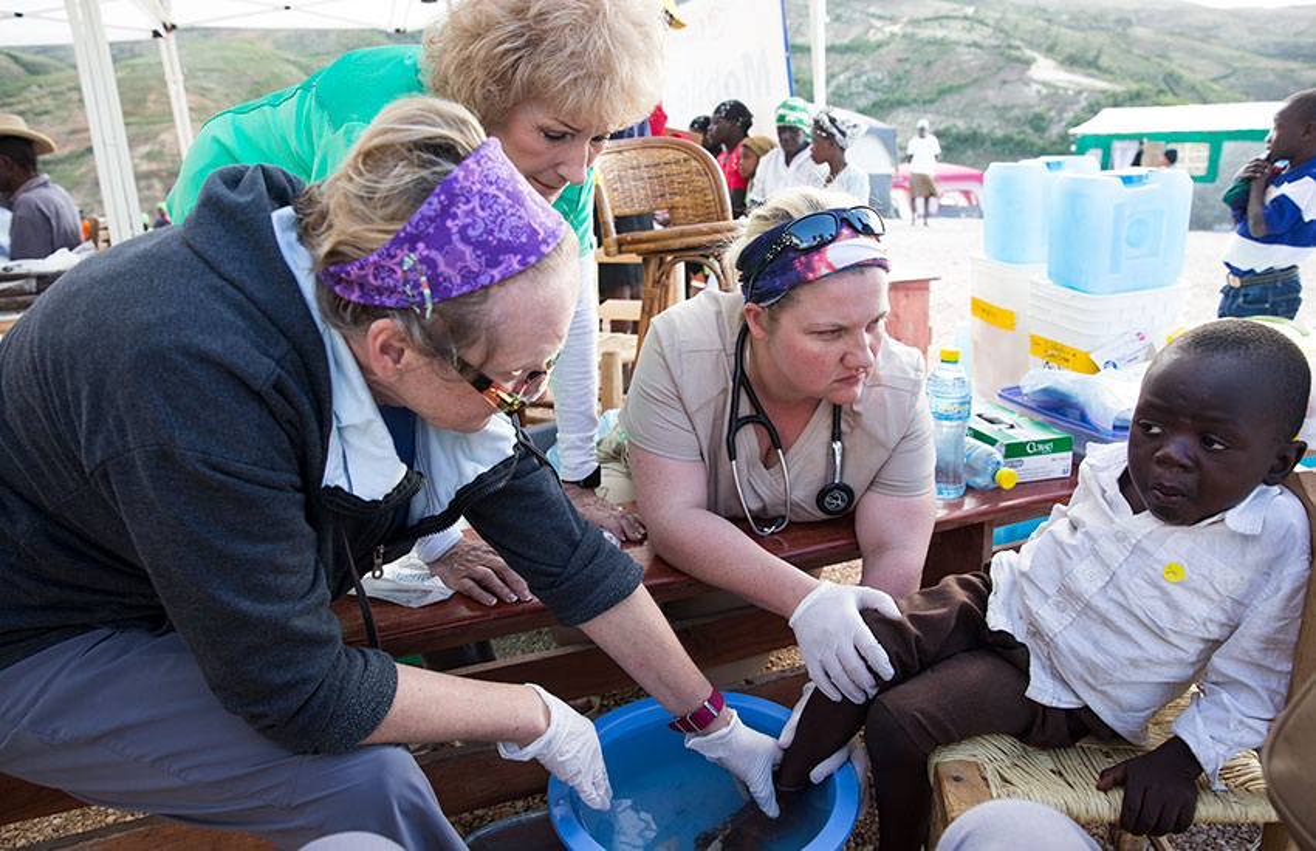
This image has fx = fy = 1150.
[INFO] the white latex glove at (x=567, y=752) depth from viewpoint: 1.12 meters
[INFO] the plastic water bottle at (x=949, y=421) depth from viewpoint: 1.58 meters
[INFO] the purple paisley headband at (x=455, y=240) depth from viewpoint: 0.91 meters
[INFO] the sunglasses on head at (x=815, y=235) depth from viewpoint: 1.28 meters
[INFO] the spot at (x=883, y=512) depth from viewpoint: 1.39 meters
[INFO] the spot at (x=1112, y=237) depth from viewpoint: 2.25 meters
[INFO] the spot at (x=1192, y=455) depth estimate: 1.11 meters
